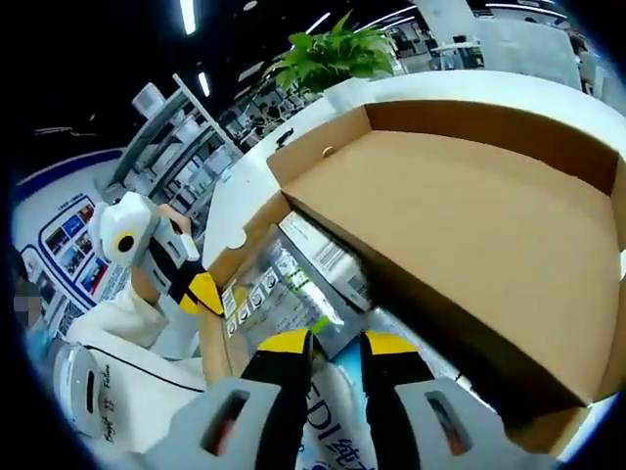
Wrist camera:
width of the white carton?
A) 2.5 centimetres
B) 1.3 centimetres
A)
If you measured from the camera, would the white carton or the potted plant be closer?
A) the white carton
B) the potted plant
A)
